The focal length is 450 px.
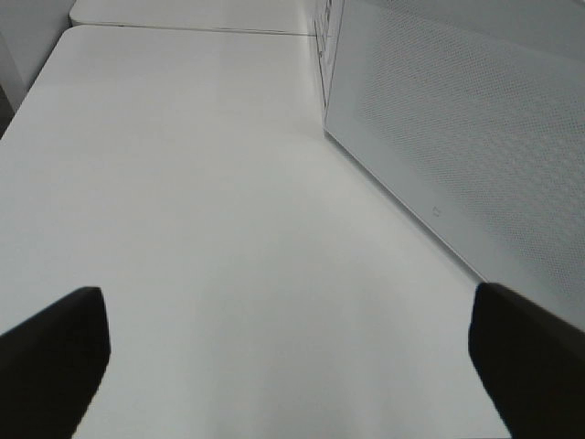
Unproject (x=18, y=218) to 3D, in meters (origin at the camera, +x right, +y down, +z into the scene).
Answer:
(-0.246, 0.017, 0.413)

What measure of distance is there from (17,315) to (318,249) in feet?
0.803

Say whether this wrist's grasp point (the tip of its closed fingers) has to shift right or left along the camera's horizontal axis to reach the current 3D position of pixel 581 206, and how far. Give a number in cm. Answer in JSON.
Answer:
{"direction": "right", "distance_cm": 18.4}

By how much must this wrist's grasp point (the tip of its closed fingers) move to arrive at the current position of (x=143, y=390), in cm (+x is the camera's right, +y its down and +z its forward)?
(-10.1, 10.0, 19.4)

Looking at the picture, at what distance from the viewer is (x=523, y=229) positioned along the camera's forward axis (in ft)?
1.089

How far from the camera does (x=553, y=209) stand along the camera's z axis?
306 millimetres

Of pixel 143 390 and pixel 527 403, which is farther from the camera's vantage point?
pixel 143 390

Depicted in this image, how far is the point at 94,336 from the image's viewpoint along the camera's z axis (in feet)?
0.366

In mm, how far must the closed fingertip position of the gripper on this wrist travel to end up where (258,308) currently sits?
251

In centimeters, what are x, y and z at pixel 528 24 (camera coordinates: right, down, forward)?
(14.7, -10.8, 28.2)

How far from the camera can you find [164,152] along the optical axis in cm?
48.7

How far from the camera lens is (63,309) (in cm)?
10.1

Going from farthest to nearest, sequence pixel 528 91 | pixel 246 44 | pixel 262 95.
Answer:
pixel 246 44 > pixel 262 95 > pixel 528 91

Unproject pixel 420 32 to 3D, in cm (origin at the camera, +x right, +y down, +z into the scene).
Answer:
(10.5, -13.5, 36.6)

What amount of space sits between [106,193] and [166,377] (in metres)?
0.199

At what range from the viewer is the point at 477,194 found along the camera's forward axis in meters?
0.361

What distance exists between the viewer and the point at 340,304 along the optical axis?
37.2 centimetres

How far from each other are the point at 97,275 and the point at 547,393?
355 mm

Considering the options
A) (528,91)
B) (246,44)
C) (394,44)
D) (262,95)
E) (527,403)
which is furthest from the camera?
(246,44)

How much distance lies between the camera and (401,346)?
0.350m

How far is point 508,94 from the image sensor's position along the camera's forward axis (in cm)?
30.9

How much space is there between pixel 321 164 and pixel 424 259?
151mm

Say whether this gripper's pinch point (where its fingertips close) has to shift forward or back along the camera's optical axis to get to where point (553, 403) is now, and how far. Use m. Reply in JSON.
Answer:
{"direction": "back", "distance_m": 0.032}

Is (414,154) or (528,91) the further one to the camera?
(414,154)

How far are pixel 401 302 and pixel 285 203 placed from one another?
145mm

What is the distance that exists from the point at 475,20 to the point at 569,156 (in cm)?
11.2

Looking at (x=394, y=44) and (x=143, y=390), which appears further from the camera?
(x=394, y=44)
